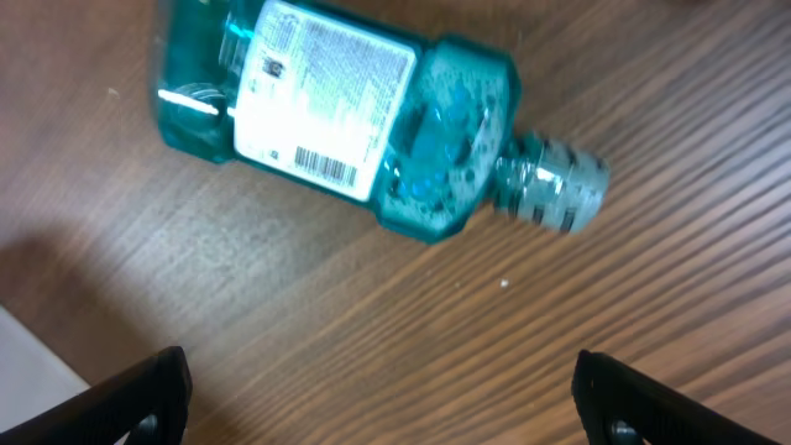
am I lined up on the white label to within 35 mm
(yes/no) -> no
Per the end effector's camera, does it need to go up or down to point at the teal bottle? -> up
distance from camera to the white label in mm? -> about 137 mm
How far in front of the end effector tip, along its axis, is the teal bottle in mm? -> about 70 mm
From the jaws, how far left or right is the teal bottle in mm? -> left by 9 mm
